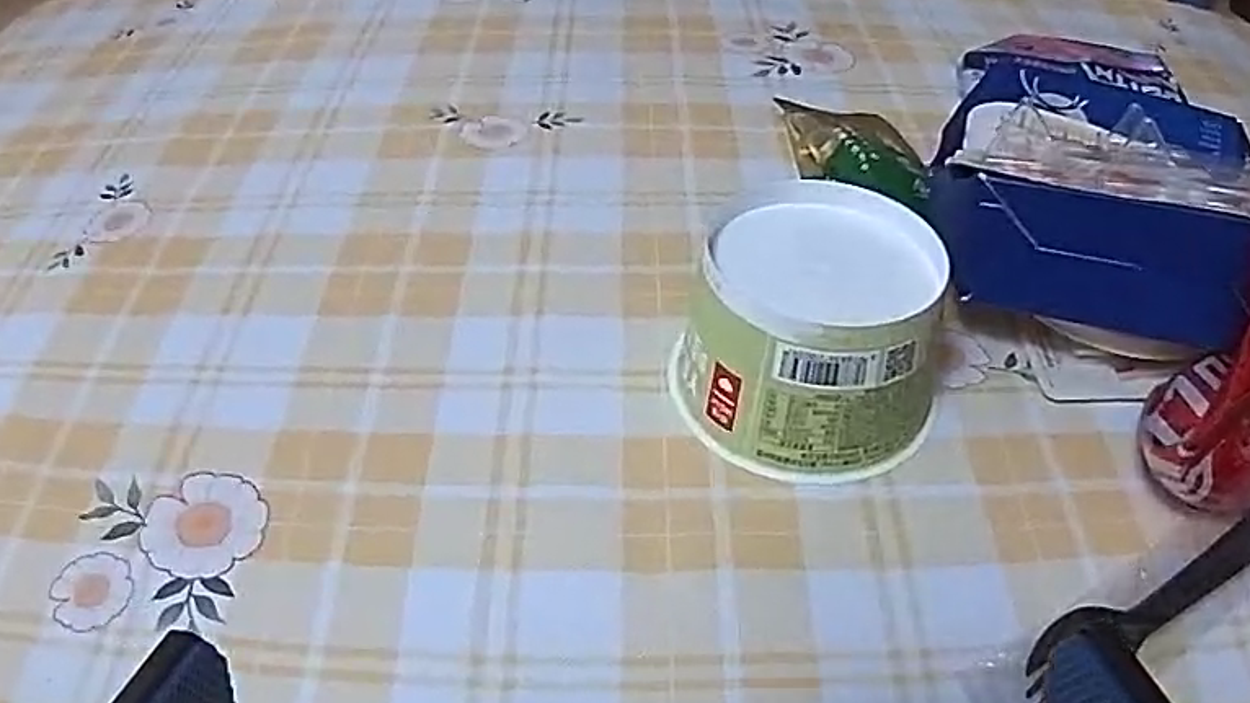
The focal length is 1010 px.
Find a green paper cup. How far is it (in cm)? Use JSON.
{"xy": [803, 361], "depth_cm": 26.6}
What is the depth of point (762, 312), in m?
0.269
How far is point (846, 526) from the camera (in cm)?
27.4
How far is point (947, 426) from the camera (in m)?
0.304
